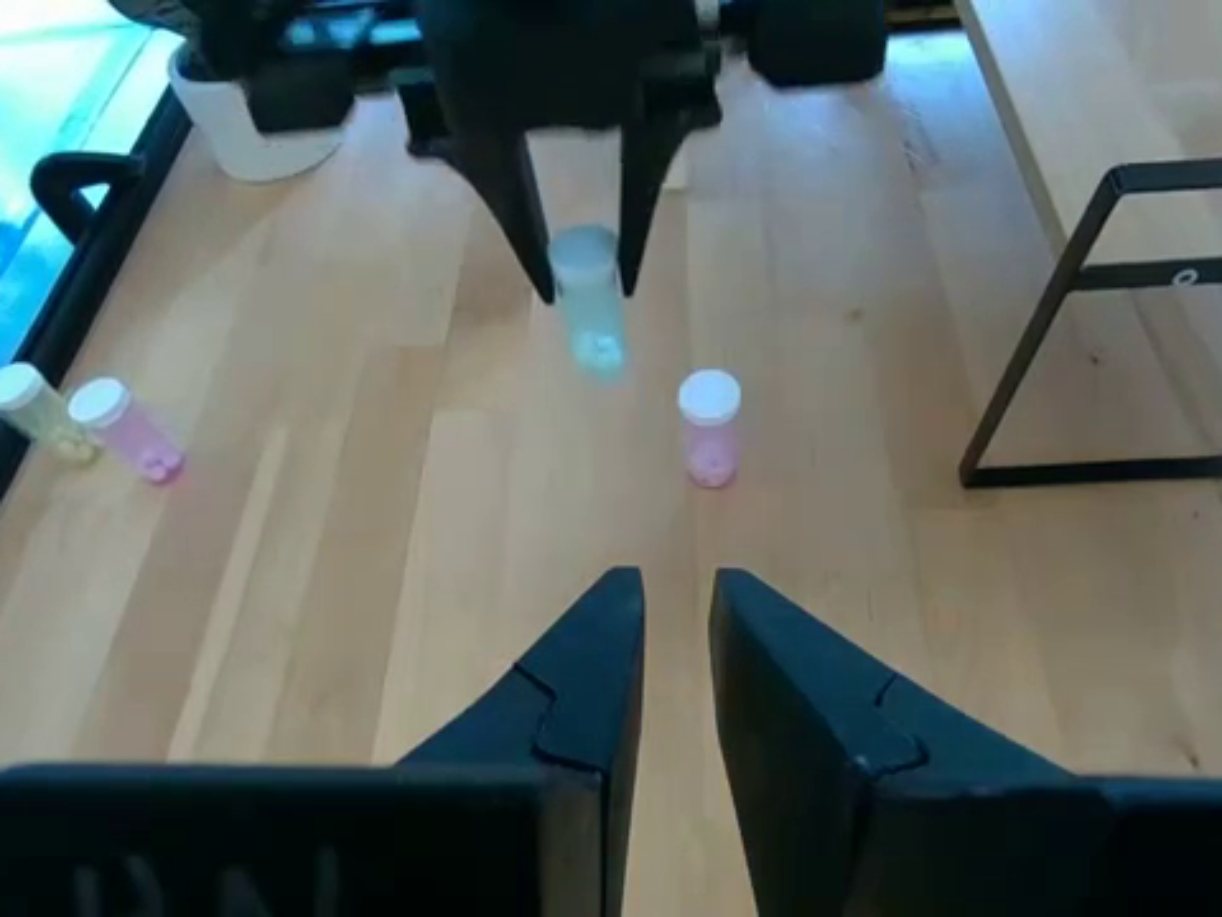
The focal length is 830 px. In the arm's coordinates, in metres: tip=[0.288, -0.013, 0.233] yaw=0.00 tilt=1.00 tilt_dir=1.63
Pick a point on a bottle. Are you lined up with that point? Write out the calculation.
Bottle: at (19, 396)
Spot straight below the gripper: (703, 913)
Offset right in the picture ≈ -0.327 m
Offset up in the picture ≈ 0.228 m
Picture right, in the arm's axes = (cos(yaw), sin(yaw)) = (cos(0.00), sin(0.00)) = (1.000, 0.000)
Picture up, in the arm's axes = (-sin(yaw), cos(yaw)) = (0.000, 1.000)
Move = offset right · picture right + offset up · picture up = -0.327 · (1.000, 0.000) + 0.228 · (0.000, 1.000) = (-0.327, 0.228) m
Target = tip + move = (0.288, -0.013) + (-0.327, 0.228) = (-0.039, 0.215) m
Distance to move = √((-0.327)² + 0.228²) = 0.399 m
Lined up (within 0.02 m)? 0.399 ≥ 0.02, so no
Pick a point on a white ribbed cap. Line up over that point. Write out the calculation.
White ribbed cap: at (98, 406)
Spot straight below the gripper: (703, 913)
Offset right in the picture ≈ -0.279 m
Offset up in the picture ≈ 0.215 m
Picture right, in the arm's axes = (cos(yaw), sin(yaw)) = (cos(0.00), sin(0.00)) = (1.000, 0.000)
Picture up, in the arm's axes = (-sin(yaw), cos(yaw)) = (0.000, 1.000)
Move = offset right · picture right + offset up · picture up = -0.279 · (1.000, 0.000) + 0.215 · (0.000, 1.000) = (-0.279, 0.215) m
Target = tip + move = (0.288, -0.013) + (-0.279, 0.215) = (0.009, 0.202) m
Distance to move = √((-0.279)² + 0.215²) = 0.352 m
Already lined up (within 0.02 m)? 0.352 ≥ 0.02, so no
